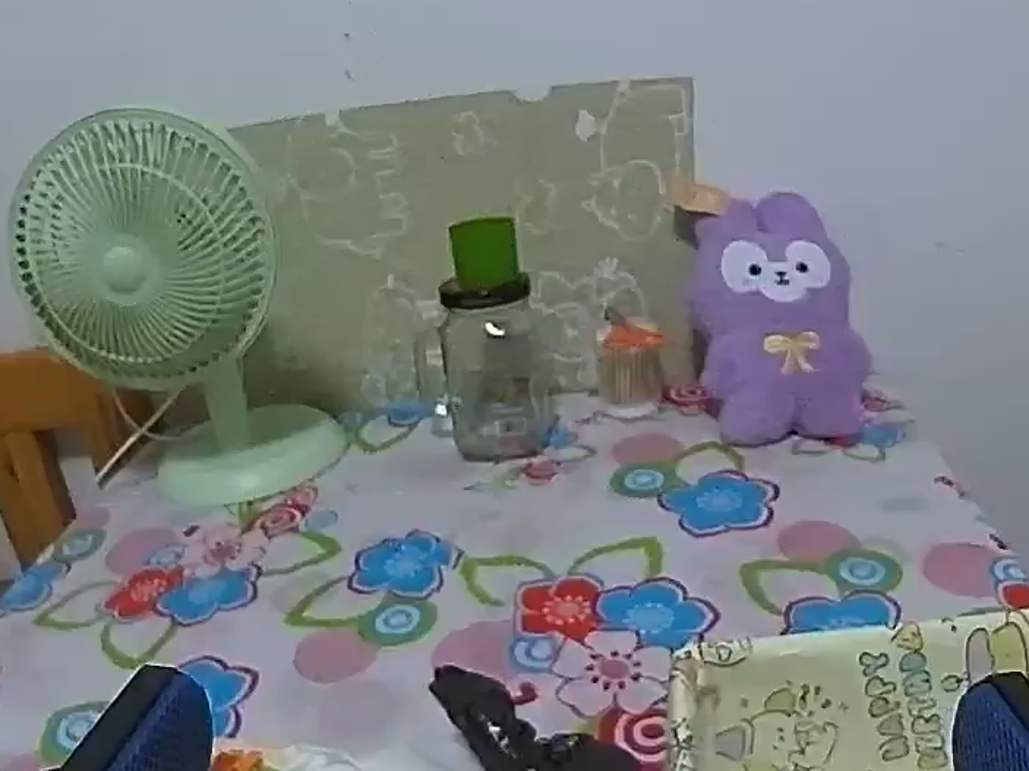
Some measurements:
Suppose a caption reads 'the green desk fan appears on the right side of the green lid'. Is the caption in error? yes
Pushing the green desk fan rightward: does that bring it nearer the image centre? yes
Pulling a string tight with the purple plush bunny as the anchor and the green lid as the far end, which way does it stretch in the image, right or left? left
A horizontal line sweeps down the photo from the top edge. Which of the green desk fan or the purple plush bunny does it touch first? the green desk fan
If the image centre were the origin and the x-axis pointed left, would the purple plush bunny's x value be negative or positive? negative
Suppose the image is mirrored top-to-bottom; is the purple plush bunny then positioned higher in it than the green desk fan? yes
